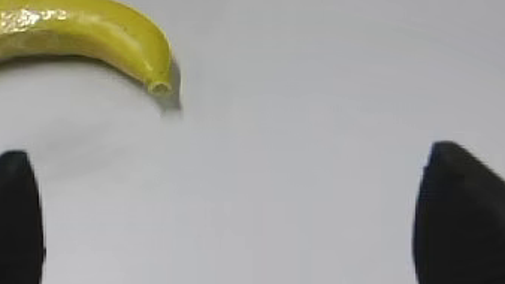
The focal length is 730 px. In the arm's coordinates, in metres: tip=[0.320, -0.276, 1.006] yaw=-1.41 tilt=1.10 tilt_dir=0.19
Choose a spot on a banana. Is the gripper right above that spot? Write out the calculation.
Banana: at (6, 54)
Going straight down, the gripper lands: below the picture
Error right in the picture ≈ -0.136 m
Error up in the picture ≈ 0.206 m
Picture right, in the arm's axes = (cos(yaw), sin(yaw)) = (cos(-1.41), sin(-1.41)) = (0.160, -0.987)
Picture up, in the arm's axes = (-sin(yaw), cos(yaw)) = (0.987, 0.160)
Move = error right × picture right + error up × picture up = -0.136 × (0.160, -0.987) + 0.206 × (0.987, 0.160) = (0.182, 0.167) m
New position = tip + move = (0.320, -0.276) + (0.182, 0.167) = (0.502, -0.109) m
Distance to move = √(0.182² + 0.167²) = 0.247 m
Lined up (within 0.02 m)? 0.247 ≥ 0.02, so no
